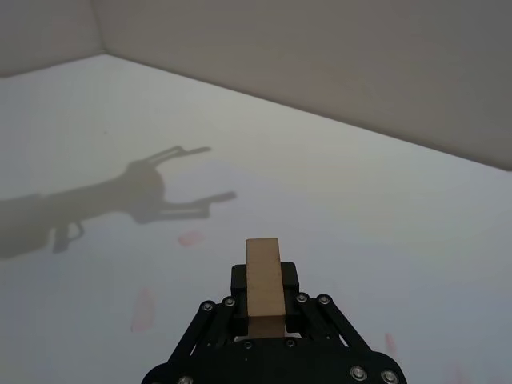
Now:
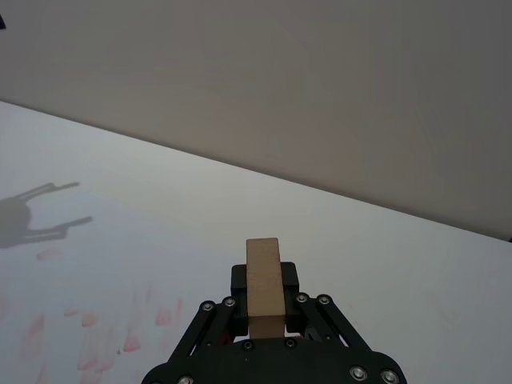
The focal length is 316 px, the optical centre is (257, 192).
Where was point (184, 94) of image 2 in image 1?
[334, 42]
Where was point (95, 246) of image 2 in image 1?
[246, 232]
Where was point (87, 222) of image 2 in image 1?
[230, 198]
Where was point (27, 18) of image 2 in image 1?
out of view
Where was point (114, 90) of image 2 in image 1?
[241, 38]
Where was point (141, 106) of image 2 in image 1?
[272, 59]
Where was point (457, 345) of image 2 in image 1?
out of view
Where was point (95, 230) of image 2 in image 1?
[242, 211]
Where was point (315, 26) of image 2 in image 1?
out of view
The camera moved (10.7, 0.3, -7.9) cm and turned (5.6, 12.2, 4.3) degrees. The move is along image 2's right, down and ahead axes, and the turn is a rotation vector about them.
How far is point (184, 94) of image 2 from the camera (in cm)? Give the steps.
In image 1: (334, 42)
Lens distortion: small
Without the rotation = (334, 42) rotated by (-5.6, -12.2, -4.3) degrees = (254, 79)
Shift in x = 254 − 184 = 70 px
Pixels from centre = 254 − 257 = -3 px
Depth = (focal length × move right − pixels from centre × move ahead) ÷ shift = (316 × 10.7 − (-3) × (-7.9)) ÷ 70 = (3381.2 − 23.7) ÷ 70 = 3357.5 ÷ 70 = 48.0 cm
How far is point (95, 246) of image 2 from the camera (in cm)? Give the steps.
In image 1: (246, 232)
Lens distortion: small
Without the rotation = (246, 232) rotated by (-5.6, -12.2, -4.3) degrees = (181, 269)
Shift in x = 181 − 95 = 86 px
Pixels from centre = 181 − 257 = -76 px
Depth = (focal length × move right − pixels from centre × move ahead) ÷ shift = (316 × 10.7 − (-76) × (-7.9)) ÷ 86 = (3381.2 − 600.4) ÷ 86 = 2780.8 ÷ 86 = 32.3 cm
